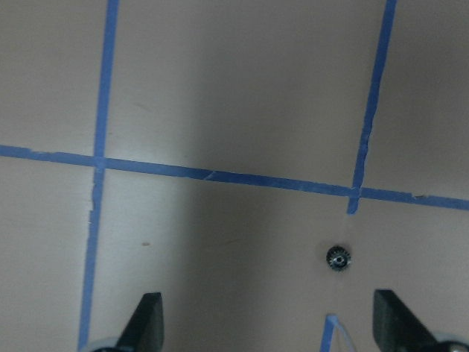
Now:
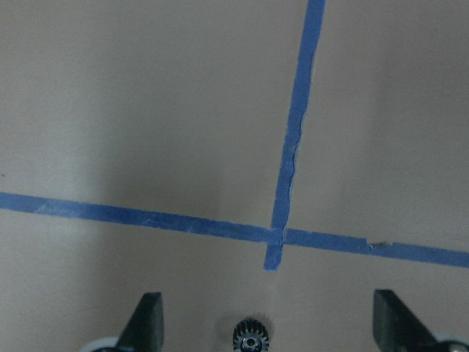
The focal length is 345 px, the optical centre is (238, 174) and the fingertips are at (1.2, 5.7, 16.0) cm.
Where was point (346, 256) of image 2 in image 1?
[398, 204]
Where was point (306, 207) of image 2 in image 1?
[374, 174]
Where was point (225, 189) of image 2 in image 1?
[323, 162]
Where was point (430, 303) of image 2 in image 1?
[452, 235]
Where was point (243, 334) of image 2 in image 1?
[334, 254]
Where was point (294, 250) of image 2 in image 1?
[366, 201]
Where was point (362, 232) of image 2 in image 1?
[409, 189]
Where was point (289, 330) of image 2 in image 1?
[362, 253]
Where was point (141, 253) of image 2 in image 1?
[270, 205]
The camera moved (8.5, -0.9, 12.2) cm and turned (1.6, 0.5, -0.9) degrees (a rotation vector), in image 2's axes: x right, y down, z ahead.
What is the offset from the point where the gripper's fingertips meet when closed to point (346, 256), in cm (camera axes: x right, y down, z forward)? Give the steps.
Same point in image 1: (398, 204)
Lens distortion: small
Corrected for the turn = (398, 204) rotated by (-1.6, -0.5, 0.9) degrees = (394, 216)
Disparity in x = 394 - 346 = 48 px
Pixels from centre = 394 - 238 = 156 px
Depth = (focal length × move right - pixels from centre × move ahead) / disparity = (345 × 8.5 - 156 × 12.2) / 48 = (2932.5 - 1903.2) / 48 = 1029.3 / 48 = 21.4 cm
Right of the camera = (x - centre x) × depth / focal length = (346 - 238) × 21.4 / 345 = 6.7 cm
Down from the camera = (y - centre y) × depth / focal length = (256 - 174) × 21.4 / 345 = 5.1 cm
From the fingertips = (right, down, depth) - fingertips = (6.7, 5.1, 21.4) - (1.2, 5.7, 16.0) = (5.5, -0.6, 5.4) cm
Between the fingers? no
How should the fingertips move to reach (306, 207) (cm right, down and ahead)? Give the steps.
Same point in image 1: (374, 174)
Lens distortion: small
Corrected for the turn = (374, 174) rotated by (-1.6, -0.5, 0.9) degrees = (371, 186)
Disparity in x = 371 - 306 = 65 px
Pixels from centre = 371 - 238 = 133 px
Depth = (focal length × move right - pixels from centre × move ahead) / disparity = (345 × 8.5 - 133 × 12.2) / 65 = (2932.5 - 1622.6) / 65 = 1309.9 / 65 = 20.2 cm
Right of the camera = (x - centre x) × depth / focal length = (306 - 238) × 20.2 / 345 = 4.0 cm
Down from the camera = (y - centre y) × depth / focal length = (207 - 174) × 20.2 / 345 = 1.9 cm
From the fingertips = (right, down, depth) - fingertips = (4.0, 1.9, 20.2) - (1.2, 5.7, 16.0) = (2.8, -3.8, 4.2) cm
Between the fingers? no
